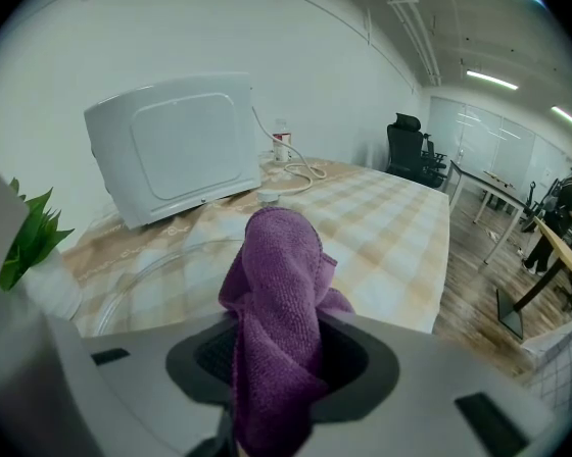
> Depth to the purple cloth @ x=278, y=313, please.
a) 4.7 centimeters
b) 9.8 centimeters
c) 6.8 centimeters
c
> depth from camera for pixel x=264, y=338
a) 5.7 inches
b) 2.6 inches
b
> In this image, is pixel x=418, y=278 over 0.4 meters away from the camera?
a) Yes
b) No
b
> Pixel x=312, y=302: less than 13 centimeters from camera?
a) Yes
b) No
a
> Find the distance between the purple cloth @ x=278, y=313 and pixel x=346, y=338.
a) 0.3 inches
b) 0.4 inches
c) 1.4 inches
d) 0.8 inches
c
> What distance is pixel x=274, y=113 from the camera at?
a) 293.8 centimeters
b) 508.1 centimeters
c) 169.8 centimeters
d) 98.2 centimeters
d
